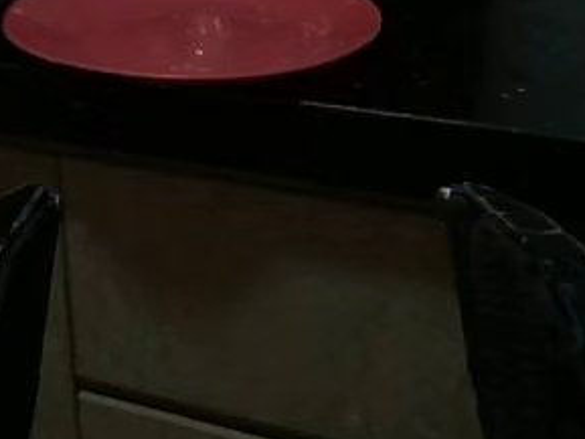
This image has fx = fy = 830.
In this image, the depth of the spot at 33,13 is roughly 46 cm.
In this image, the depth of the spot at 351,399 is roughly 51 cm.
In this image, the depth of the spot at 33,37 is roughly 42 cm.
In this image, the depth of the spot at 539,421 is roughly 9 cm.
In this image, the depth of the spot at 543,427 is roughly 9 cm.
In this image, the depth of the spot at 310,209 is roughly 45 cm.
